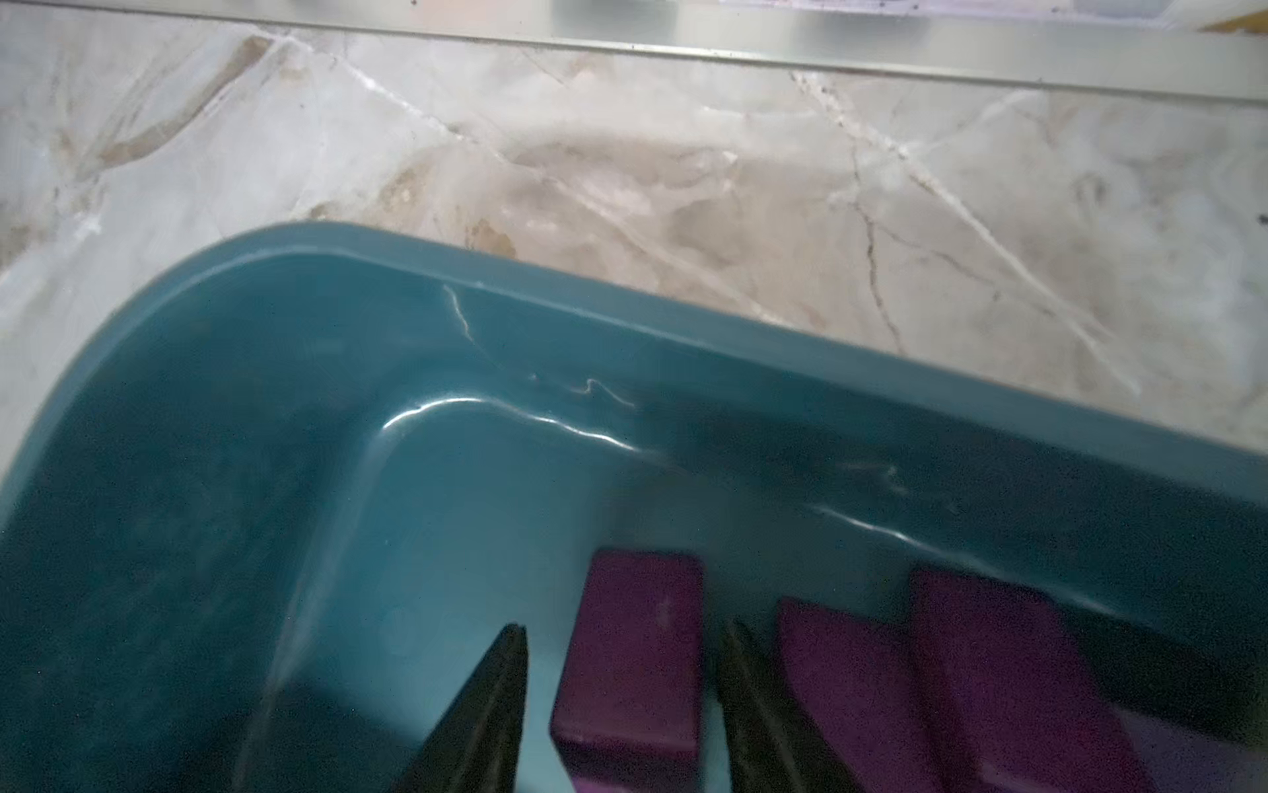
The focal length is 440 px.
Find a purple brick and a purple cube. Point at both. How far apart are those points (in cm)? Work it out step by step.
Purple brick: at (843, 656), depth ≈ 9.6 cm
Purple cube: at (631, 684), depth ≈ 9.0 cm
Difference across the image ≈ 4.6 cm
Depth difference = 9.6 - 9.0 = 0.6 cm
Total distance = √(difference across the image² + depth difference²) = √(4.6² + 0.6²) = 4.6 cm
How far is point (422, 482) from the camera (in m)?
0.128
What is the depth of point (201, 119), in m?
0.177
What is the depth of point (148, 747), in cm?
9.5
